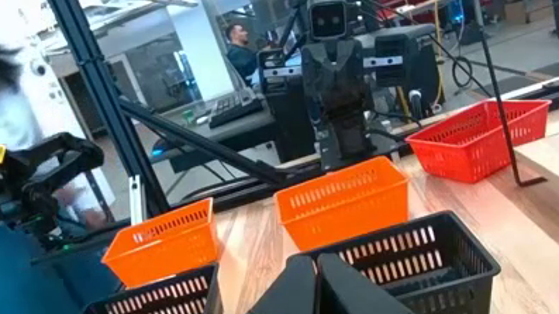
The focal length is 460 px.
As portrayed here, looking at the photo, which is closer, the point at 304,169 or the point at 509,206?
the point at 509,206

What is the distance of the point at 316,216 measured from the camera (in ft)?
1.680

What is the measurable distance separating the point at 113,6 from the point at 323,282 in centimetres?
389.4

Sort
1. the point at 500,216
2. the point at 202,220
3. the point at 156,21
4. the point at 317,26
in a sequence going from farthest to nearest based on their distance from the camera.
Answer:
1. the point at 156,21
2. the point at 202,220
3. the point at 317,26
4. the point at 500,216

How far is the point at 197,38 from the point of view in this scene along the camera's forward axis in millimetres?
3721

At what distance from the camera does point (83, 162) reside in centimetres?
74.1

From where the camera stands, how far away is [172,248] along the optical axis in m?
0.606

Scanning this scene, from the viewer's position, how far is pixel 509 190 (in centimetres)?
47.7

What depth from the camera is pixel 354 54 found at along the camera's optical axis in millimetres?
566

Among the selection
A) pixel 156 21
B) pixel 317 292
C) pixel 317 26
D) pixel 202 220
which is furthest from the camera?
pixel 156 21

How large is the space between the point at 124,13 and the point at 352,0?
10.980ft

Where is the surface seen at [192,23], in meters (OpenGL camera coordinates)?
(-0.692, 1.049, -3.701)

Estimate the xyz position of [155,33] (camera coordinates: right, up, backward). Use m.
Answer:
(-0.976, 0.967, -3.669)

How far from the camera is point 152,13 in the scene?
11.967ft

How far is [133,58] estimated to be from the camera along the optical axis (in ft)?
11.954

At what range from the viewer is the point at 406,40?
1.872 ft

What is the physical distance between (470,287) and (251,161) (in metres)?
0.541

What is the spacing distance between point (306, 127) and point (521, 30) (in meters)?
3.211

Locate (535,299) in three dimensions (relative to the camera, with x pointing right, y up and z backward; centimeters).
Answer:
(18.4, -10.2, -32.1)

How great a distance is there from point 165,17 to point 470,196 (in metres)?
3.547

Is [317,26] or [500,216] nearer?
[500,216]

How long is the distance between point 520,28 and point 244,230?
12.263ft
